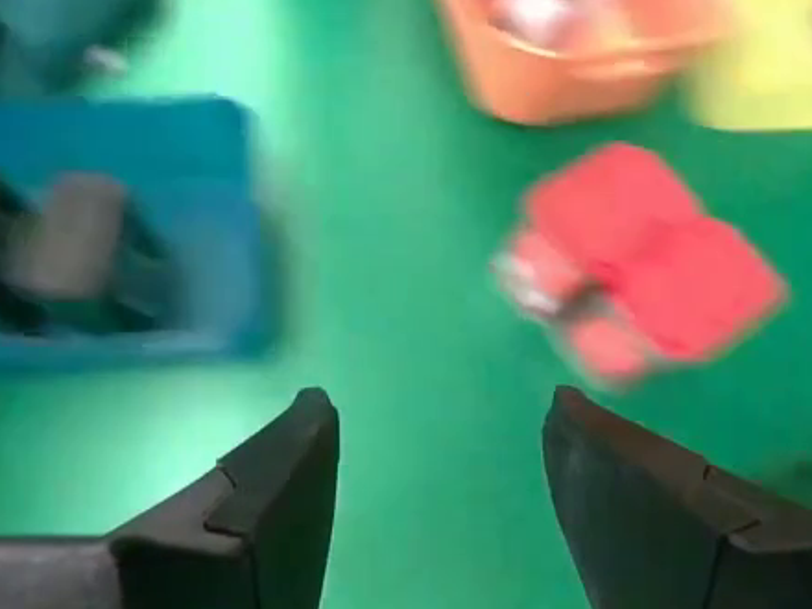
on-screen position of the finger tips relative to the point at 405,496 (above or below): Above
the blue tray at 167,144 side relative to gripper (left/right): Left
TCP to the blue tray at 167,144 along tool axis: 235 mm
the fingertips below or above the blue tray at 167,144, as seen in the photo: Below
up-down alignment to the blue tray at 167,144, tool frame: 32 mm up
